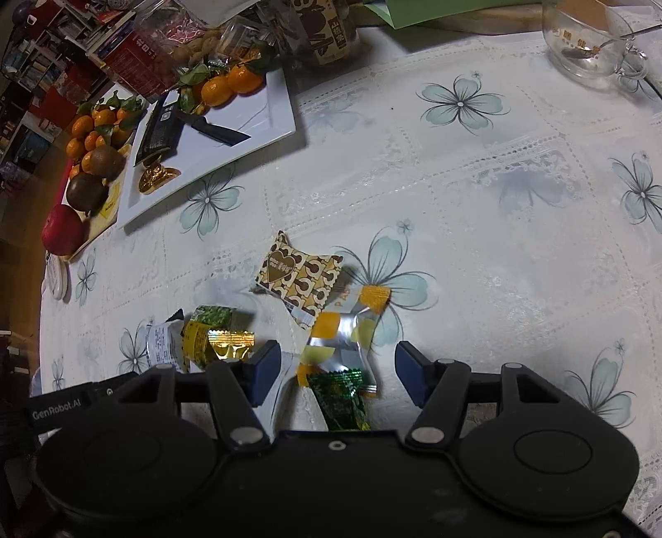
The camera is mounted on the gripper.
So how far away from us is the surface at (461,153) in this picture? Maybe 215 millimetres.
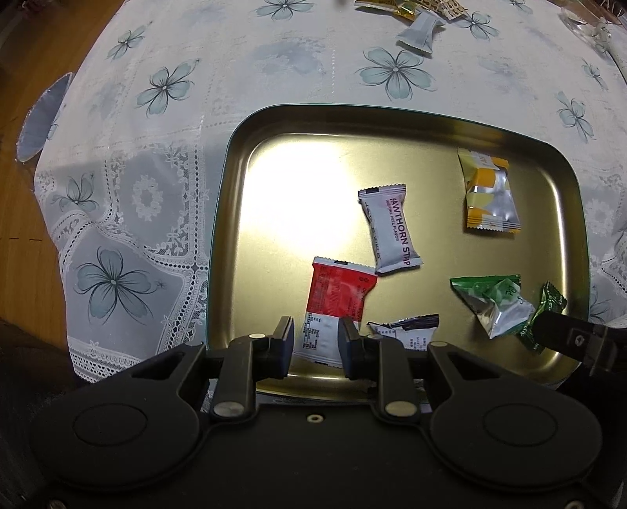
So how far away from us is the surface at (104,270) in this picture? Maybe 192 millimetres.
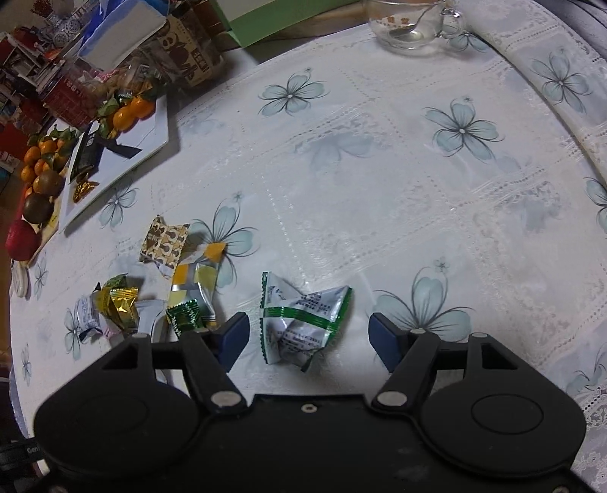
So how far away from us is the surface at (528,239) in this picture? Maybe 176 millimetres.
